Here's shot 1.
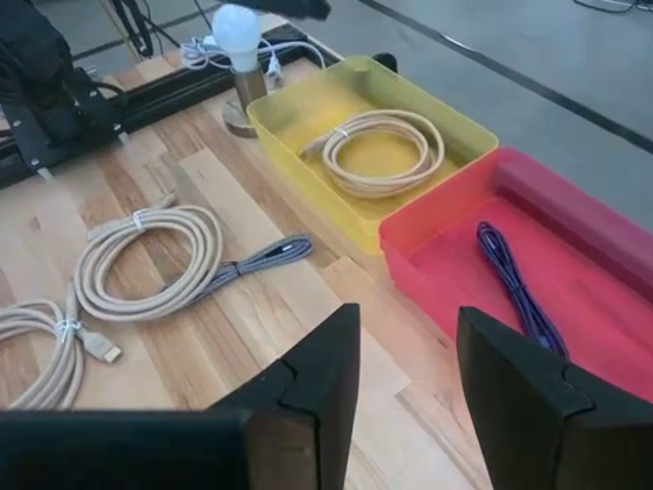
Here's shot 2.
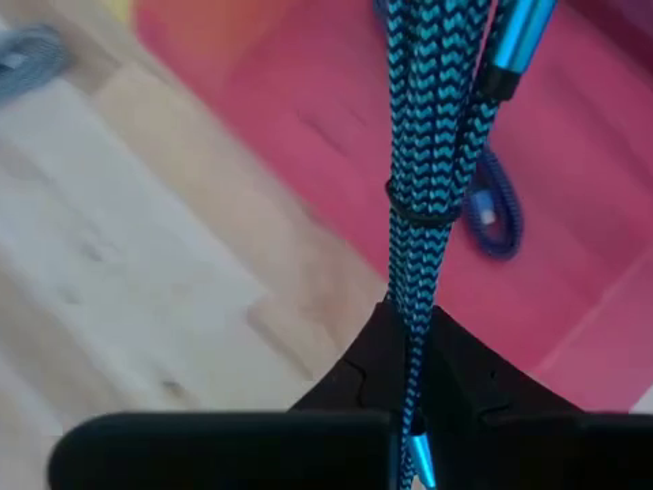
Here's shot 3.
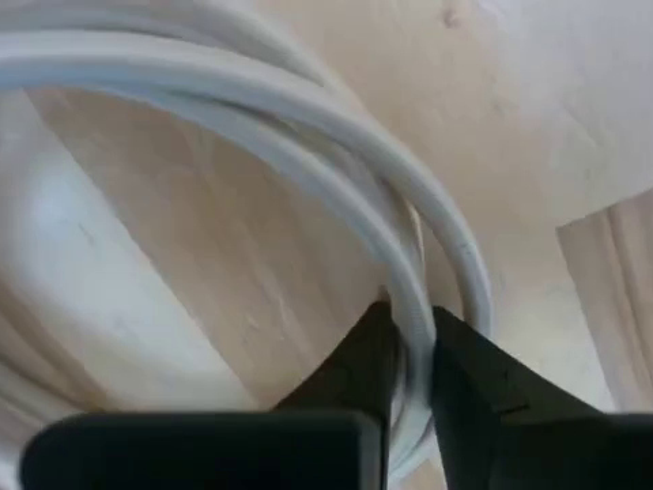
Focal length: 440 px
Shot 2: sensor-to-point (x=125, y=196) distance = 0.256 m
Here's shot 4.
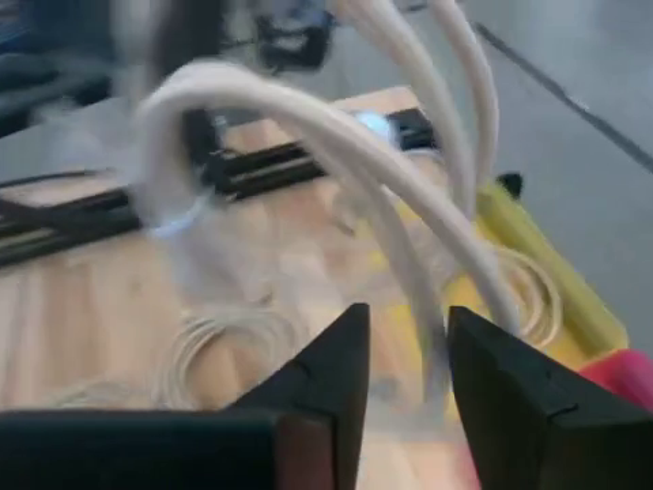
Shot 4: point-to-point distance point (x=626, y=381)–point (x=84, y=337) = 0.571 m
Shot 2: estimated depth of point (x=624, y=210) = 0.216 m
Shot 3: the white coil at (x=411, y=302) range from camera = 0.090 m
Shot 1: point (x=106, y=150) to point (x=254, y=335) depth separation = 0.211 m
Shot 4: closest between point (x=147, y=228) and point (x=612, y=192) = point (x=147, y=228)
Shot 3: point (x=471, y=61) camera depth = 0.088 m
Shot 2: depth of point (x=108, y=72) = 0.263 m
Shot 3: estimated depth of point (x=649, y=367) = 0.113 m
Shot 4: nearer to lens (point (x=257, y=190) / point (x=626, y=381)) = point (x=626, y=381)
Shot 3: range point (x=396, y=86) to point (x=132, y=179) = 0.060 m
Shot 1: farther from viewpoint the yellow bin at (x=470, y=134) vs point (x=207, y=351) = the yellow bin at (x=470, y=134)
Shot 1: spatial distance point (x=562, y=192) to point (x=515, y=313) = 0.131 m
